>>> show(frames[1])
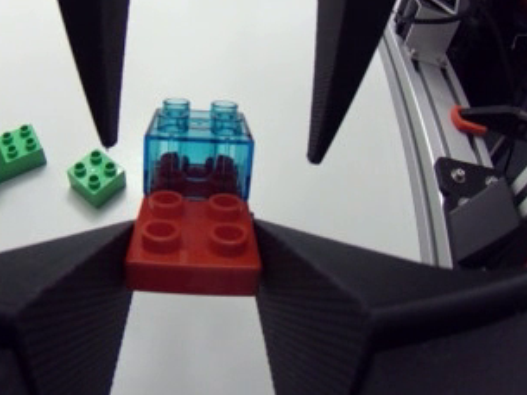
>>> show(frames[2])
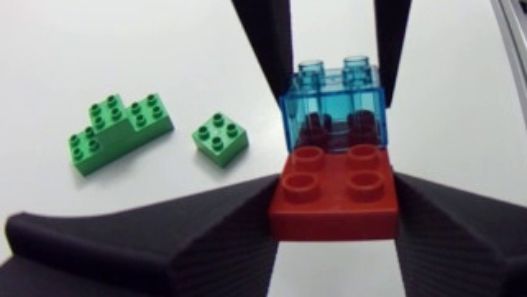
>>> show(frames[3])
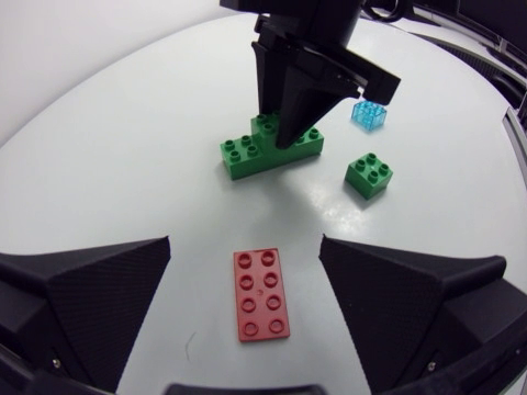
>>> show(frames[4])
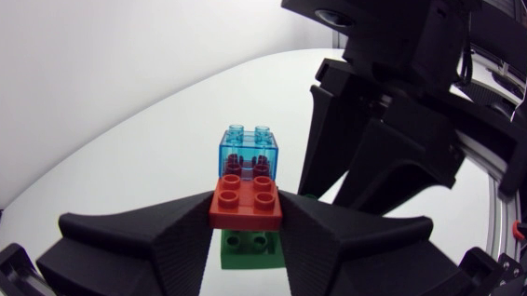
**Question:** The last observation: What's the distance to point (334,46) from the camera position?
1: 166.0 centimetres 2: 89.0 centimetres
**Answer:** 2

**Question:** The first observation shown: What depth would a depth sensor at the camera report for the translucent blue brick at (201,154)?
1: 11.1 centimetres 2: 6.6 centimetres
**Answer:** 1

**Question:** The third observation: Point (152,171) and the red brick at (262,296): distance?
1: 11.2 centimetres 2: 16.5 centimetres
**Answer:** 2

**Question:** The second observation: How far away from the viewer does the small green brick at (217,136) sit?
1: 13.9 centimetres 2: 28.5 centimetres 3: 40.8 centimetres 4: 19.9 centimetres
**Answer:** 2

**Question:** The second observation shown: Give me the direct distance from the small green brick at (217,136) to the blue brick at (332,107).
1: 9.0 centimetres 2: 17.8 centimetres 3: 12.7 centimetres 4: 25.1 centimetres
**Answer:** 2

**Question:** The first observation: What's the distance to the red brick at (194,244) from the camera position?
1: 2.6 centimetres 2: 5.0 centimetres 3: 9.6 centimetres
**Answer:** 3

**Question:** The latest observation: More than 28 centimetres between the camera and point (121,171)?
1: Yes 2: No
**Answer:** 1

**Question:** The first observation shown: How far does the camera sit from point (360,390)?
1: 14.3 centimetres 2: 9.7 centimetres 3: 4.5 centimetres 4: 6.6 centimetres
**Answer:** 3

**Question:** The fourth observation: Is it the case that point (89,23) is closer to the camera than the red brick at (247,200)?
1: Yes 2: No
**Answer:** 2

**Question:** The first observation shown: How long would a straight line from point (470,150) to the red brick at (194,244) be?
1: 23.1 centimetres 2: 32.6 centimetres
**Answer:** 2

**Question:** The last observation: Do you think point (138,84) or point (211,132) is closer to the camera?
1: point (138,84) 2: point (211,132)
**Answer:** 2

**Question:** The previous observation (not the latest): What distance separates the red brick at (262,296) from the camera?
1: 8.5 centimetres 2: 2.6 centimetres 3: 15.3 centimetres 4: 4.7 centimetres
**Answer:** 3

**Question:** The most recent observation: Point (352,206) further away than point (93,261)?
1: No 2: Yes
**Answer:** 2

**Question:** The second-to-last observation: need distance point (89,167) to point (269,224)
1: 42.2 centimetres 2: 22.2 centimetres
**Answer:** 2

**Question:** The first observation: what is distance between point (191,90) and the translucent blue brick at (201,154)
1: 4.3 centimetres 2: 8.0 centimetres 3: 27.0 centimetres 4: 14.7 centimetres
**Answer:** 3

